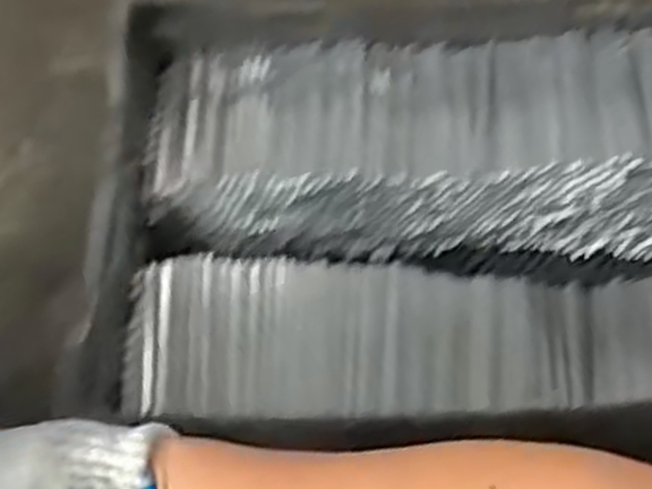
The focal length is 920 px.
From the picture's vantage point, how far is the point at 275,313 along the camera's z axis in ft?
2.585

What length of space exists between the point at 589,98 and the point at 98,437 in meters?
0.617

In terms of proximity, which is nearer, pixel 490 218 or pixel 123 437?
pixel 123 437

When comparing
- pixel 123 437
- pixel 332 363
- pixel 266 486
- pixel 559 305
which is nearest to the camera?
pixel 266 486

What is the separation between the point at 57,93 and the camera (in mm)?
1127

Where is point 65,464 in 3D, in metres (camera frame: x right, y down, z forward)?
(-0.092, 0.079, 0.352)

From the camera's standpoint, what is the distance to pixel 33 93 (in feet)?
3.747

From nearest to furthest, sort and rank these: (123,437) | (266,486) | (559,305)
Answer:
(266,486), (123,437), (559,305)

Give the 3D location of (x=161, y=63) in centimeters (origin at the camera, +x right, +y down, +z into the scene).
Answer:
(-15.7, -17.8, 93.5)

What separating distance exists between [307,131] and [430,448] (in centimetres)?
58.2

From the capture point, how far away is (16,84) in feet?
3.768

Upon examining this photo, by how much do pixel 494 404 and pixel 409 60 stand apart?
0.338 meters

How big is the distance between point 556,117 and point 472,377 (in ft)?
0.837

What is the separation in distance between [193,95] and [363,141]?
16.9cm

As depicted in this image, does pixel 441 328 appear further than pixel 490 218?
No

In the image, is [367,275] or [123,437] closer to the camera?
[123,437]

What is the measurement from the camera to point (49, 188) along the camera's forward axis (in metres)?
1.041

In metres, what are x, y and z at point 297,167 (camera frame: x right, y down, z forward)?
(-0.023, -0.070, 0.848)

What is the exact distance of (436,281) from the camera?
81.1 cm

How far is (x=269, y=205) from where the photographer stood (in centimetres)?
87.3

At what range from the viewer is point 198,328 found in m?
0.786

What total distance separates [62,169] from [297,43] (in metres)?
0.322

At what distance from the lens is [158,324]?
0.791 metres
